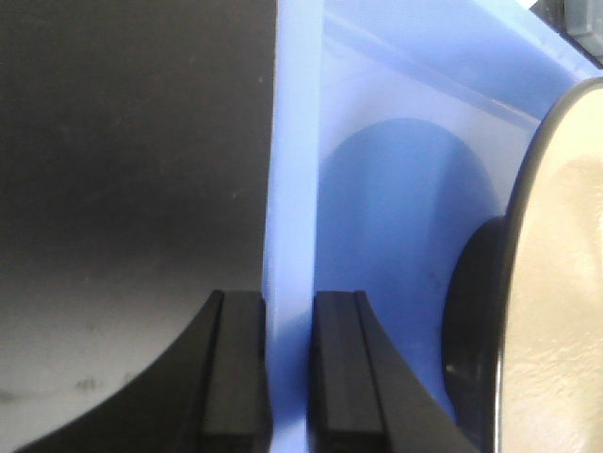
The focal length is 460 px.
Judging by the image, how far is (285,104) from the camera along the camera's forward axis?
111 millimetres

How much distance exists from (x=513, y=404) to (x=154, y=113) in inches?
10.09

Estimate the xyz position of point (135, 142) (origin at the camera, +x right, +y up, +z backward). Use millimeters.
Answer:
(-100, 41, -301)

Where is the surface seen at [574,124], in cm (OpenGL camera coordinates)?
(10.4, 3.0, -17.2)

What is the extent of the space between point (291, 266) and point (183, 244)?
0.721ft

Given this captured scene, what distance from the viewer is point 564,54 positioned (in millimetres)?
187

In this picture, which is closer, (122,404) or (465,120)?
(122,404)

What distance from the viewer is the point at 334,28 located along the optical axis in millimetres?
176

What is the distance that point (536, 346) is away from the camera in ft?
0.62

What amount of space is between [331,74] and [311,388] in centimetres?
12.4

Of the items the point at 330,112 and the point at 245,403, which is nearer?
the point at 245,403

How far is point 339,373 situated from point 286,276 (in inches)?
1.12

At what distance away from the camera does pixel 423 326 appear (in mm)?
200

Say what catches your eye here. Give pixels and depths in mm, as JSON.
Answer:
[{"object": "disk", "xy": [565, 284], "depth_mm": 206}, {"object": "tray wall", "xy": [297, 142], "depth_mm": 110}]

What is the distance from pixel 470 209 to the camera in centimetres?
22.1

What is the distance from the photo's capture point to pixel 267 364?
0.09 m

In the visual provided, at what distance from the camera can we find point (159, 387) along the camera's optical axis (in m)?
0.07

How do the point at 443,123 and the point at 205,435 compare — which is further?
the point at 443,123
